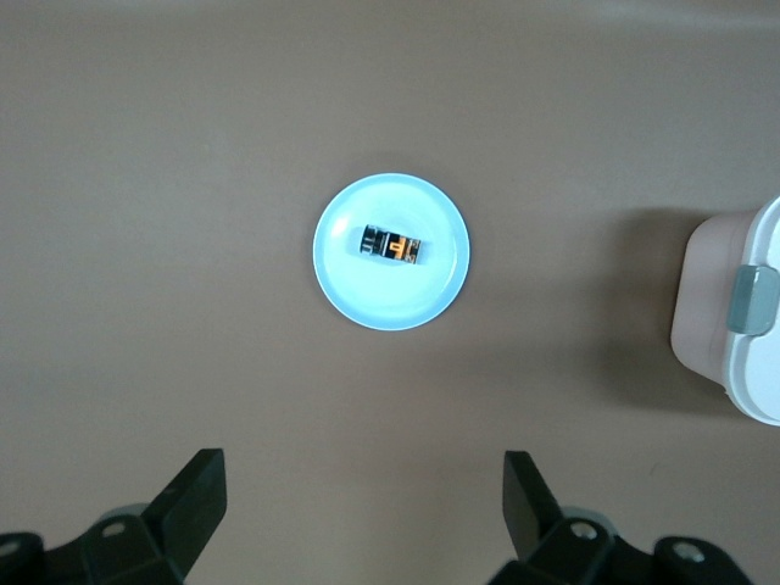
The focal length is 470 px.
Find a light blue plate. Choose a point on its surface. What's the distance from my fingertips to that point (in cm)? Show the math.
Where the fingertips would meet: at (364, 476), depth ≈ 16.4 cm
Light blue plate: at (388, 295), depth ≈ 58.1 cm
Ahead = object depth − fingertip depth = 58.1 − 16.4 = 41.7 cm
Right of the fingertips ≈ 0.3 cm
Down from the fingertips ≈ -6.5 cm
Total distance = √(ahead² + right² + down²) = √(41.7² + 0.3² + (-6.5)²) = 42.2 cm
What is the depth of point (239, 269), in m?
0.576
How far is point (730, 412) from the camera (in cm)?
61.4
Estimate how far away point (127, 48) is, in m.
0.544
